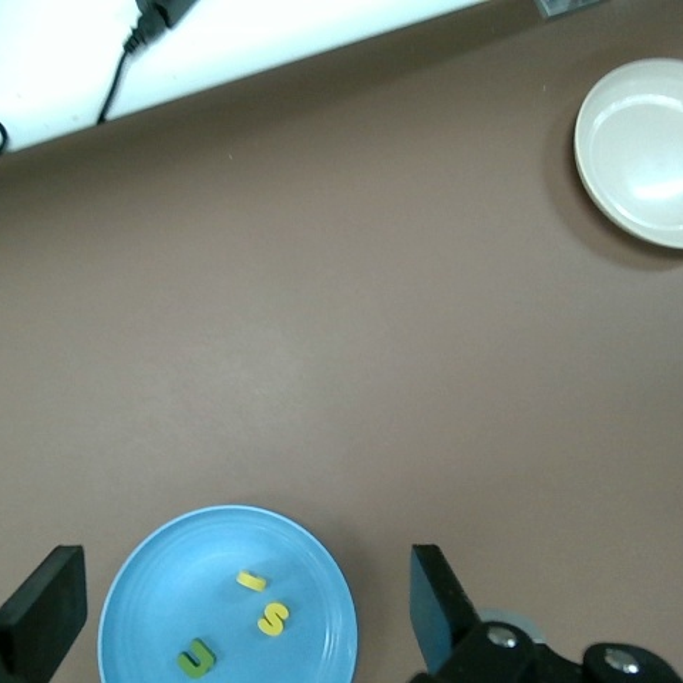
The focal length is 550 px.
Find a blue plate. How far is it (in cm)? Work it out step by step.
Pixel: (177, 594)
Edge pixels: (108, 594), (350, 594)
Span in the image = 350 - 108 = 242 px
True span ~ 18.8 cm
Depth = focal length * true span / span in the image = 550 * 18.8 / 242 = 42.7 cm
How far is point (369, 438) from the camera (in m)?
0.479
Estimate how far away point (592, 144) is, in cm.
53.8
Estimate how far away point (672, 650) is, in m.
0.454
